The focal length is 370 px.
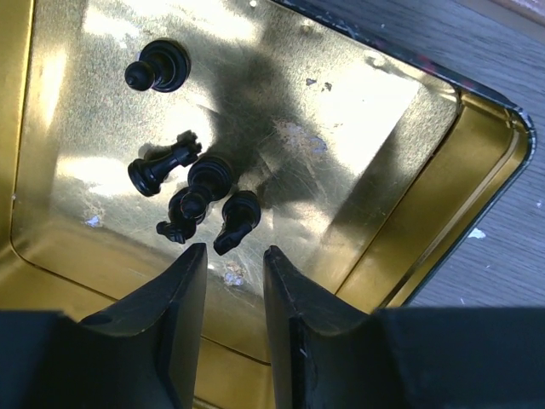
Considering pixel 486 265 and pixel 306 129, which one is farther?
pixel 486 265

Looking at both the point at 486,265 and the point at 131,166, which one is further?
the point at 486,265

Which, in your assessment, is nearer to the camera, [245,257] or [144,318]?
[144,318]

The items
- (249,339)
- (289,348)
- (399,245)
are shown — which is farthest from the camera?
(249,339)

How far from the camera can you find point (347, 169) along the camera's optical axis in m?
0.159

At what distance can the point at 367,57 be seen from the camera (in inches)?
5.49

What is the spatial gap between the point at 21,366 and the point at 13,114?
16.4 cm

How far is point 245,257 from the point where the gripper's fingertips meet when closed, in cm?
3.4

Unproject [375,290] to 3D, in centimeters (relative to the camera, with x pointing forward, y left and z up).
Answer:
(15.3, -4.1, -3.5)

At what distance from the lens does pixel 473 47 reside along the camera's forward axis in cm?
13.9

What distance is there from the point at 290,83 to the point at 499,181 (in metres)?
0.079

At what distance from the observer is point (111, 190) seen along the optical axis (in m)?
0.172

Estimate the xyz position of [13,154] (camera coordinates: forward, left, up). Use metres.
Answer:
(0.164, 0.123, 0.024)

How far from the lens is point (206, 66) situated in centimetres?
14.5

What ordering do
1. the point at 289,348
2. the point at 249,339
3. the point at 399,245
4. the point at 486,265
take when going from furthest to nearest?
the point at 249,339, the point at 486,265, the point at 399,245, the point at 289,348

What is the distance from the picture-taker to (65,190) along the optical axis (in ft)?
0.570

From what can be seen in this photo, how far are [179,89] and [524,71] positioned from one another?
130mm

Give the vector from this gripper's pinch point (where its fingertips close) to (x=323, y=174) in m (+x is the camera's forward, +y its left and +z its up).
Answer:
(0.012, -0.038, 0.033)

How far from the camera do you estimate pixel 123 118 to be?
15.6cm

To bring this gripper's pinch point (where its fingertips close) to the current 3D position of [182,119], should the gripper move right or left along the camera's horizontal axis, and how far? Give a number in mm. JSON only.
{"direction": "left", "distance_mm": 22}

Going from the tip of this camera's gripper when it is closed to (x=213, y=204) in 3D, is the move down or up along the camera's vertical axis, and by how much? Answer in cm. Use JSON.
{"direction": "up", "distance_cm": 2.0}

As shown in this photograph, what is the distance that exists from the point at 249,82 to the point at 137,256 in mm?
106

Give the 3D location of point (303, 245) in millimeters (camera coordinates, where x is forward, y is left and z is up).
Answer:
(176, -14, -20)

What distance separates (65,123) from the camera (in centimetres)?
15.9

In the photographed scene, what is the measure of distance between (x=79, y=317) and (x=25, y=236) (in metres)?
0.054

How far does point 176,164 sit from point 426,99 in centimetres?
10.2

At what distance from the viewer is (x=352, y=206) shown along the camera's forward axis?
0.544ft
